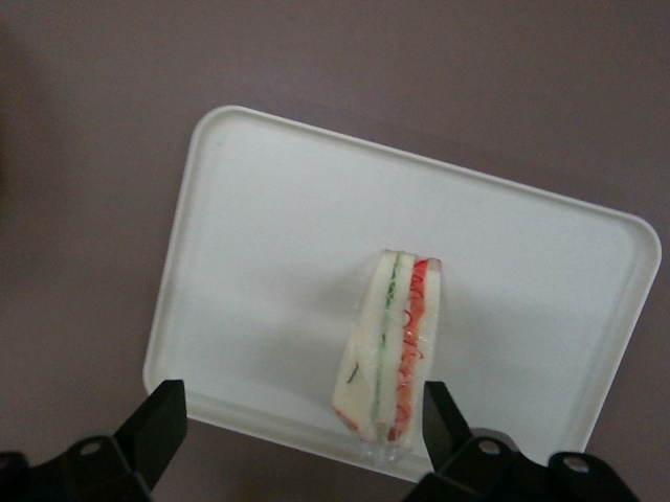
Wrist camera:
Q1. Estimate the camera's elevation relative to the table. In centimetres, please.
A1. 33.5 cm

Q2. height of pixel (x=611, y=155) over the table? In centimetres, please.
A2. 0.0 cm

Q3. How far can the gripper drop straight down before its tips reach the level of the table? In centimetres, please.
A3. 18.1 cm

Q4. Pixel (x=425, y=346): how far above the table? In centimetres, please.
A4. 5.9 cm

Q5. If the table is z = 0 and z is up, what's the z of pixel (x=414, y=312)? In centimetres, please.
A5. 5.2 cm

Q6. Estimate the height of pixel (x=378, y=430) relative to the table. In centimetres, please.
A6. 8.1 cm

